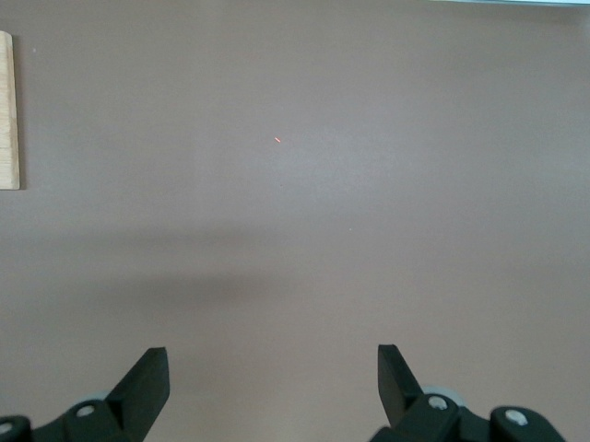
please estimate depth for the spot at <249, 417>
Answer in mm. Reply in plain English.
The depth is 627 millimetres.
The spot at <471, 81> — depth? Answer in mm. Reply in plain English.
Looks like 603 millimetres.
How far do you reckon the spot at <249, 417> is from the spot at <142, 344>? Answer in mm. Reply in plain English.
approx 226 millimetres
